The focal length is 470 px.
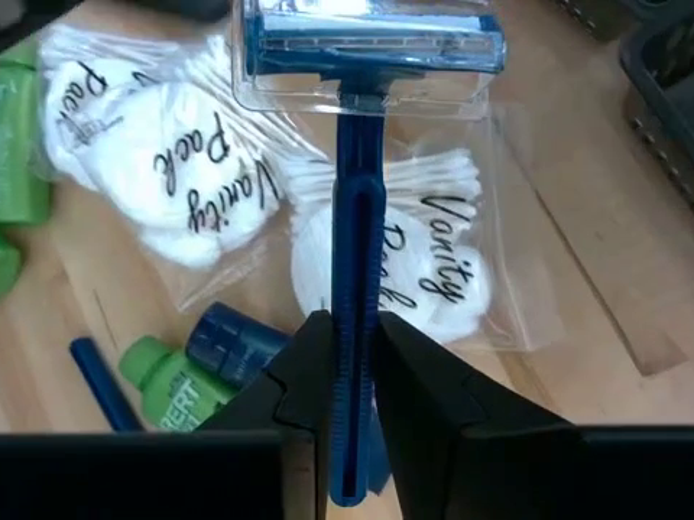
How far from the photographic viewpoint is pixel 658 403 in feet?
0.60

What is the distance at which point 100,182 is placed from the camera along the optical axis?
19.8 centimetres

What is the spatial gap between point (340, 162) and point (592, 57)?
0.512 ft

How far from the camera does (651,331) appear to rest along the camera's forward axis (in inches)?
7.25

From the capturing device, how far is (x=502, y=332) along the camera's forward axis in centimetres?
19.2

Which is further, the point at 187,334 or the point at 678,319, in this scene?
the point at 187,334

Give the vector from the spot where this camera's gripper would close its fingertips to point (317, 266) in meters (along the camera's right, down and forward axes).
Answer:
(-0.016, -0.015, 0.082)

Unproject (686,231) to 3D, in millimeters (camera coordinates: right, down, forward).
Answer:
(127, -11, 183)

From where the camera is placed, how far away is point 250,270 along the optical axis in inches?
8.49

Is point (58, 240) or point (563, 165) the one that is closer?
point (563, 165)

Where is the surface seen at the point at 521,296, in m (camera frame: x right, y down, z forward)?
(0.069, 0.015, 0.191)

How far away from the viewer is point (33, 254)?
0.25 m

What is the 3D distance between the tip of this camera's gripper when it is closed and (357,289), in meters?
0.02

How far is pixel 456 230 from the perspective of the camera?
0.18m

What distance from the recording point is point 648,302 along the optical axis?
0.18 meters

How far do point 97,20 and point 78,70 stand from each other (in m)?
0.05

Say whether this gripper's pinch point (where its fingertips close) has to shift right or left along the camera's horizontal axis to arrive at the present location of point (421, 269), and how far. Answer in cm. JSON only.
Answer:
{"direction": "right", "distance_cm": 2.4}

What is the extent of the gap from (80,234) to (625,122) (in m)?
0.26

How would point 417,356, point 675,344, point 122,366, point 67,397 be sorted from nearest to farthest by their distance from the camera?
point 417,356, point 675,344, point 122,366, point 67,397

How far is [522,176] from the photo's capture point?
0.19 meters

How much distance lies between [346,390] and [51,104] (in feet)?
0.67

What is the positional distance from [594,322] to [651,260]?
0.102 ft

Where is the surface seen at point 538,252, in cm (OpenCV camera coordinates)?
(7.6, -0.3, 19.3)

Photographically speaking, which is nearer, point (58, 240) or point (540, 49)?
point (540, 49)

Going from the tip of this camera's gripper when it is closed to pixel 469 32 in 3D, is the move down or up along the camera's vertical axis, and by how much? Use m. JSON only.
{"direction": "up", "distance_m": 0.053}

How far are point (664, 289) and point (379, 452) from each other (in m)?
0.13

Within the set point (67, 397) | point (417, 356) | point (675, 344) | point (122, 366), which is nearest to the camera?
point (417, 356)
